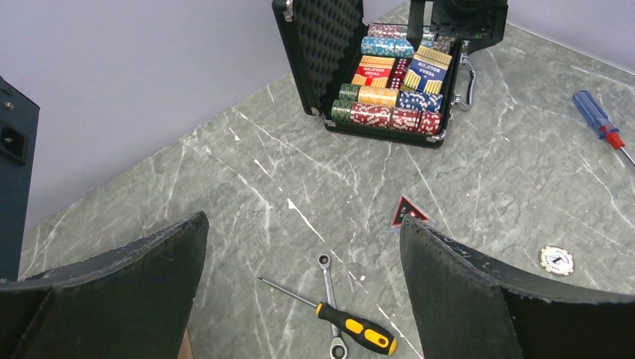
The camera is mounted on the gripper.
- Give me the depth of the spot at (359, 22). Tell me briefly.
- Close to 68.9 cm.
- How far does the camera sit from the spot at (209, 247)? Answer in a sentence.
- The camera is 50.7 cm from the spot at (209, 247).
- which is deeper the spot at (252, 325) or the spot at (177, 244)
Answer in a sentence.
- It's the spot at (252, 325).
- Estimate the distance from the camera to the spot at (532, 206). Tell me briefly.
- 45.7 cm from the camera.
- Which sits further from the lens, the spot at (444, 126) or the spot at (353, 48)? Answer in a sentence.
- It's the spot at (353, 48).
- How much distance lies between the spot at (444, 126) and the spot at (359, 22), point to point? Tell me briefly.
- Best guess: 32.4 cm.
